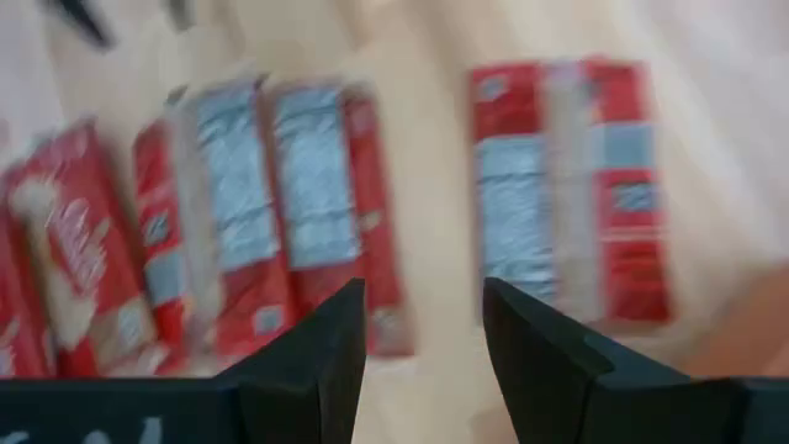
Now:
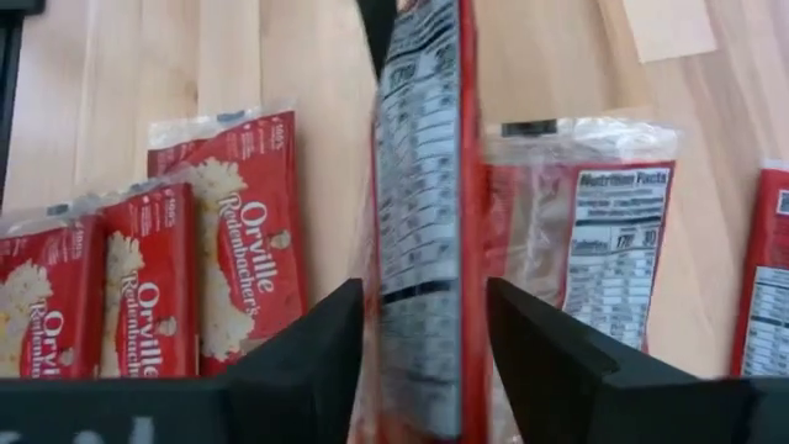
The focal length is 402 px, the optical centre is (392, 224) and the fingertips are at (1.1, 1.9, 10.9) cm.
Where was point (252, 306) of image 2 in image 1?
[91, 292]
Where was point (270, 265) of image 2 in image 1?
[99, 251]
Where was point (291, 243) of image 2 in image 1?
[114, 227]
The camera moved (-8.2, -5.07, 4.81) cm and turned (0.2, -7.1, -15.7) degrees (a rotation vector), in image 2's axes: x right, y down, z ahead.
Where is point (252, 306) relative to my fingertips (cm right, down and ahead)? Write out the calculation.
Same point in image 1: (91, 292)
Lens distortion: small
With the camera's turn undone = (91, 292) rotated by (-0.2, 7.1, 15.7) degrees = (155, 217)
Shift in x = 155 − 252 = -97 px
Pixels from centre = 155 − 392 = -237 px
Depth = (focal length × move right − pixels from centre × move ahead) / shift = (402 × (-8.2) − (-237) × 4.81) / (-97) = (-3296.4 − (-1139.97)) / (-97) = -2156.43 / (-97) = 22.2 cm
Right of the camera = (x − centre x) × depth / focal length = (252 − 392) × 22.2 / 402 = -7.7 cm
Down from the camera = (y − centre y) × depth / focal length = (306 − 224) × 22.2 / 402 = 4.5 cm
Offset = (right, down, depth) − fingertips = (-7.7, 4.5, 22.2) − (1.1, 1.9, 10.9) = (-8.8, 2.6, 11.3) cm
If I closed now, would that point be between the fingertips? no
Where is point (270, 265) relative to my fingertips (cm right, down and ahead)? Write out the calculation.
Same point in image 1: (99, 251)
Lens distortion: small
With the camera's turn undone = (99, 251) rotated by (-0.2, 7.1, 15.7) degrees = (172, 183)
Shift in x = 172 − 270 = -98 px
Pixels from centre = 172 − 392 = -220 px
Depth = (focal length × move right − pixels from centre × move ahead) / shift = (402 × (-8.2) − (-220) × 4.81) / (-98) = (-3296.4 − (-1058.2)) / (-98) = -2238.2 / (-98) = 22.8 cm
Right of the camera = (x − centre x) × depth / focal length = (270 − 392) × 22.8 / 402 = -6.9 cm
Down from the camera = (y − centre y) × depth / focal length = (265 − 224) × 22.8 / 402 = 2.3 cm
Offset = (right, down, depth) − fingertips = (-6.9, 2.3, 22.8) − (1.1, 1.9, 10.9) = (-8.0, 0.4, 11.9) cm
If I closed now, would that point be between the fingertips? no
